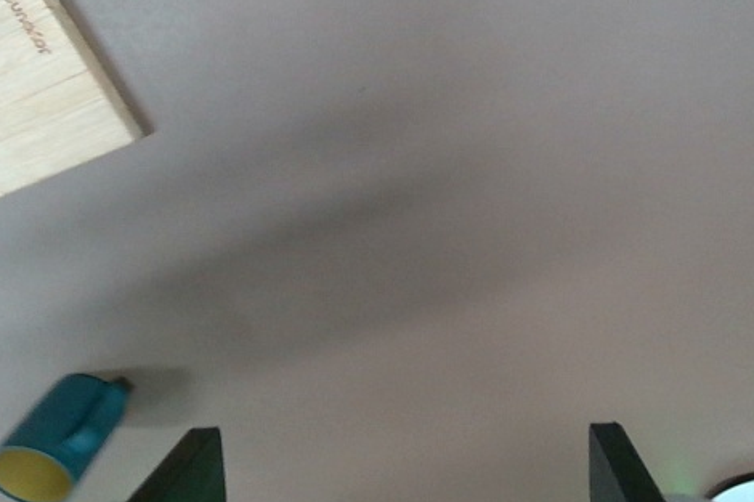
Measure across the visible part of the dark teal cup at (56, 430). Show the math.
Actual size ≈ 7.5 cm
Edge pixels: (32, 407), (90, 461)
Apparent size = √((90 - 32)² + (461 - 407)²) = 79 px
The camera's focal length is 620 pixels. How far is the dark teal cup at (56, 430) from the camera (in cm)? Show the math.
Distance = focal length · actual size / apparent size = 620 · 7.5 / 79 = 58.9 cm
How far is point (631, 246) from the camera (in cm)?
52.4
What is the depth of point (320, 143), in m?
0.50
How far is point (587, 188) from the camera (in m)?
0.50
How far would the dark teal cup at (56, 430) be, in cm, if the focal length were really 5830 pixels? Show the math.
Distance = focal length · actual size / apparent size = 5830 · 7.5 / 79 = 553.5 cm
